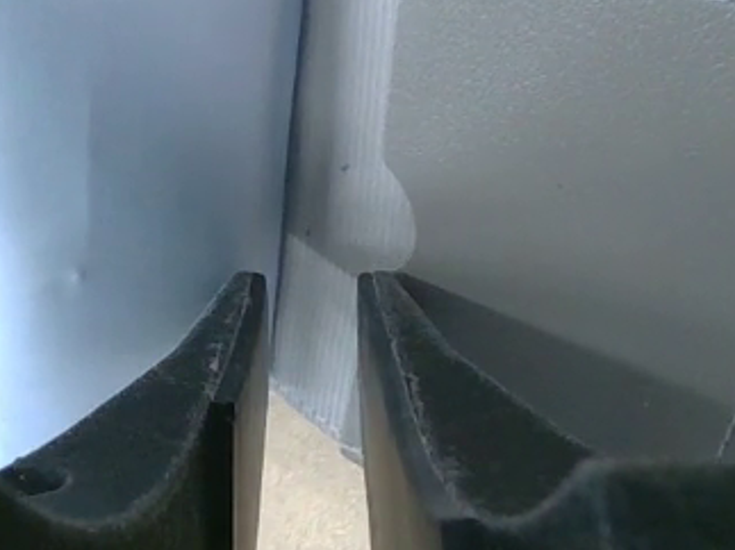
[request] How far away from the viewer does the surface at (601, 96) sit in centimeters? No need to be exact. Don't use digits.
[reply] Twelve centimetres
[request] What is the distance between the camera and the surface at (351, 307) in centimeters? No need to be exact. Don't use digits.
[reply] Sixteen centimetres
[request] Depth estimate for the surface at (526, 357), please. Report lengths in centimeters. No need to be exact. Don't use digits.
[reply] Fourteen centimetres
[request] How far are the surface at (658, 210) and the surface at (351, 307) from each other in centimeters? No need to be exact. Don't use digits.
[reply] Six centimetres
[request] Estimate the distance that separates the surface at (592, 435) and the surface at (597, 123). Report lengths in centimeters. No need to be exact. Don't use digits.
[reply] Five centimetres
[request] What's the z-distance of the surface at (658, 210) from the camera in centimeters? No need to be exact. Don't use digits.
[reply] Twelve centimetres
